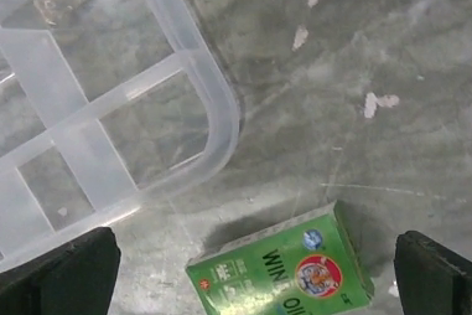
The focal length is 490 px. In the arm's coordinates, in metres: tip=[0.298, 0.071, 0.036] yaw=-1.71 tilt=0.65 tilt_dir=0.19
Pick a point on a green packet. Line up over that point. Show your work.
Green packet: pixel (294, 274)
Where the gripper would land: (284, 205)
Error right in the picture ≈ 0.008 m
Error up in the picture ≈ -0.016 m
Picture right, in the arm's axes = (cos(yaw), sin(yaw)) = (cos(-1.71), sin(-1.71)) = (-0.139, -0.990)
Picture up, in the arm's axes = (-sin(yaw), cos(yaw)) = (0.990, -0.139)
Move = error right × picture right + error up × picture up = 0.008 × (-0.139, -0.990) + (-0.016) × (0.990, -0.139) = (-0.017, -0.006) m
New position = tip + move = (0.298, 0.071) + (-0.017, -0.006) = (0.281, 0.065) m
Length of the move = √((-0.017)² + (-0.006)²) = 0.018 m
Lined up before the move (within 0.02 m)? 0.018 < 0.02, so yes
